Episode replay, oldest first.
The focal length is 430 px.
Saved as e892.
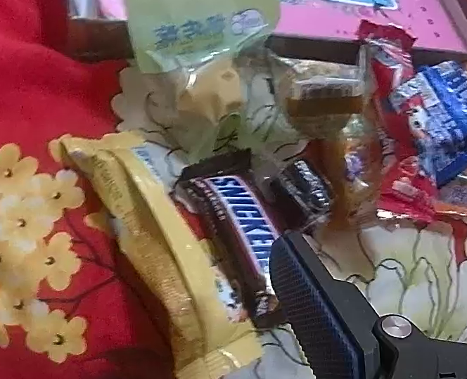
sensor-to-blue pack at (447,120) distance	0.222 meters.
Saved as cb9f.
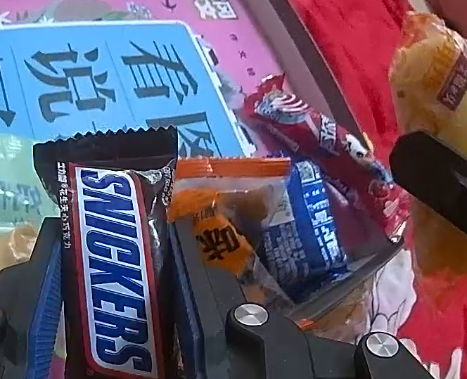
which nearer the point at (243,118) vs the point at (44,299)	The point at (44,299).
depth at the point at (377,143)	0.329 meters.
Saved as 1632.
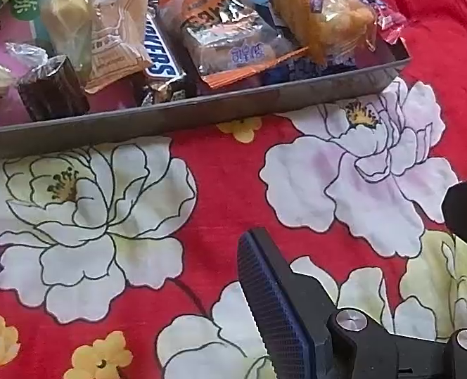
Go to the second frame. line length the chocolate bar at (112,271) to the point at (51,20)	0.151 meters.
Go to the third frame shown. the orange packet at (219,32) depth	0.216 meters.
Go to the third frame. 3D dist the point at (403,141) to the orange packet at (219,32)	0.145 meters.
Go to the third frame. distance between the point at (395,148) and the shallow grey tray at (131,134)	0.171 meters.
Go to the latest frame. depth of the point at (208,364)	0.179 meters.
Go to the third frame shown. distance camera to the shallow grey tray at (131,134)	0.203 meters.
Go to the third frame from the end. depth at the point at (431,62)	0.258 meters.
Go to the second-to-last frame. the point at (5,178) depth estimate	0.144 meters.
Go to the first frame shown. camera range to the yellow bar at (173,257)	0.158 meters.
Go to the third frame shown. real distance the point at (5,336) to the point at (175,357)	0.071 meters.
